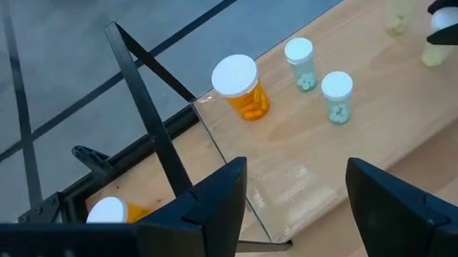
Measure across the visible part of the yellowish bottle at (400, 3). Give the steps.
Actual span ≈ 2.6 cm
Edge pixels: (389, 1), (415, 6)
Span in pixels = √((415 − 389)² + (6 − 1)²) = 26 px
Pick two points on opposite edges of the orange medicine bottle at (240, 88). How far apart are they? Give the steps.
Actual span ≈ 3.8 cm
Edge pixels: (222, 95), (259, 81)
Span in pixels = √((259 − 222)² + (95 − 81)²) = 40 px
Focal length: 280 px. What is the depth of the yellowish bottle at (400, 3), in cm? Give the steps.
Distance = focal length × actual span ÷ span in pixels = 280 × 2.6 ÷ 26 = 28.0 cm
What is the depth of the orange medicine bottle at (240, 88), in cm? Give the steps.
Distance = focal length × actual span ÷ span in pixels = 280 × 3.8 ÷ 40 = 26.6 cm
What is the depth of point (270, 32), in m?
1.644
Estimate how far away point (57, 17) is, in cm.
230.6
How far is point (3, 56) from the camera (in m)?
2.234
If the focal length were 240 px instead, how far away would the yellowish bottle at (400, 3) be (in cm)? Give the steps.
Distance = focal length × actual span ÷ span in pixels = 240 × 2.6 ÷ 26 = 24.0 cm
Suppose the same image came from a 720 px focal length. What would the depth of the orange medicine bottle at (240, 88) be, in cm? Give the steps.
Distance = focal length × actual span ÷ span in pixels = 720 × 3.8 ÷ 40 = 68.4 cm
